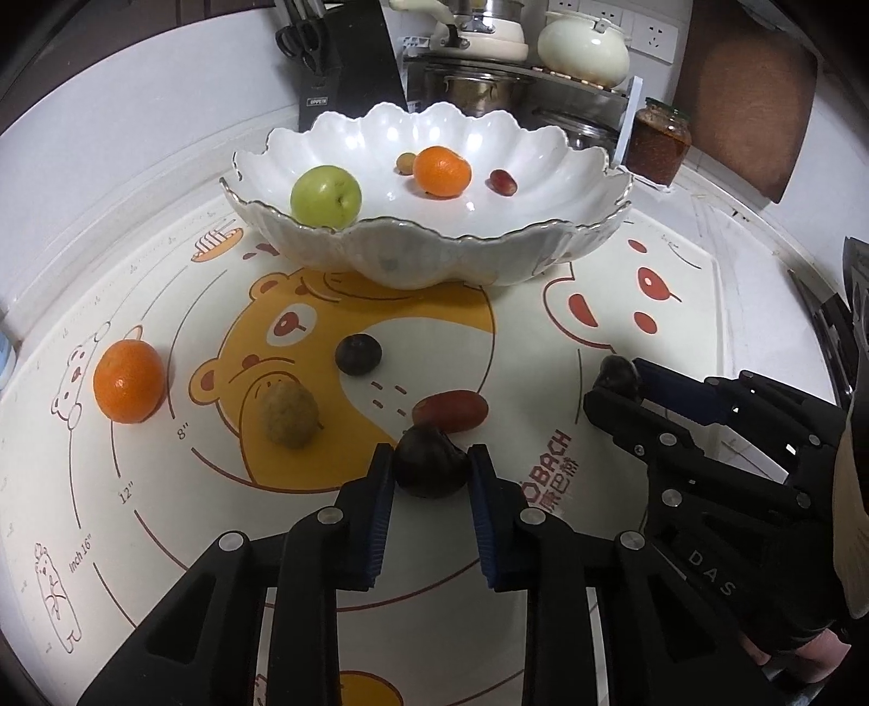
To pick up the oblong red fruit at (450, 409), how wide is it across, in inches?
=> 0.7 inches
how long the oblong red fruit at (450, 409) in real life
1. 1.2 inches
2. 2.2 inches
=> 1. 1.2 inches
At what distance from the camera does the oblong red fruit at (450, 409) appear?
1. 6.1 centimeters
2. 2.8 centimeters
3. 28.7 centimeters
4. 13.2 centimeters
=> 4. 13.2 centimeters
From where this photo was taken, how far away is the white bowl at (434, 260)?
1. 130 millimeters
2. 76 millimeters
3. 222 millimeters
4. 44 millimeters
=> 1. 130 millimeters
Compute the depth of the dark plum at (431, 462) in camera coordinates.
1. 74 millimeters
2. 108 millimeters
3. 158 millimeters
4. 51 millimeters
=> 2. 108 millimeters
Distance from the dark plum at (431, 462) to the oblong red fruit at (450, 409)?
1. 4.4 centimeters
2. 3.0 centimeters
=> 2. 3.0 centimeters
